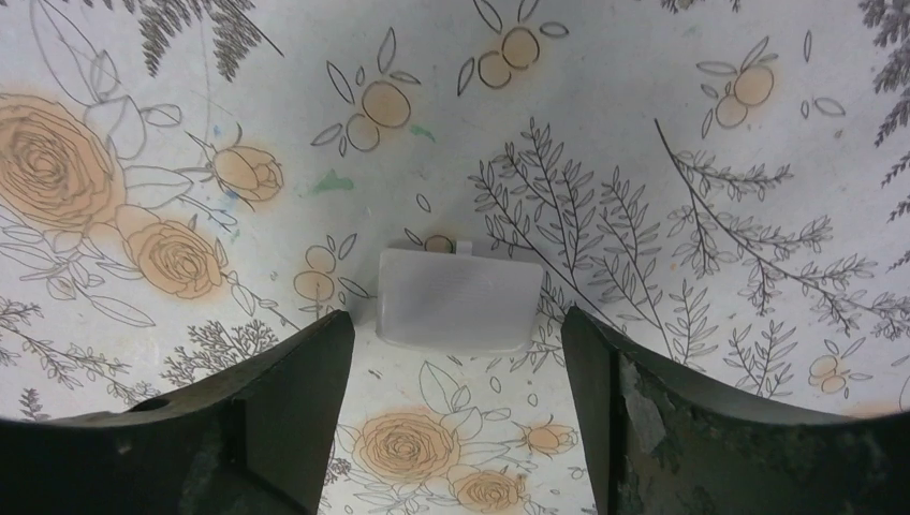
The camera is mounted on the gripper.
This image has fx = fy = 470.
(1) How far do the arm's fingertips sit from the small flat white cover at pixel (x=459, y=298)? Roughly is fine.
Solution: 1 cm
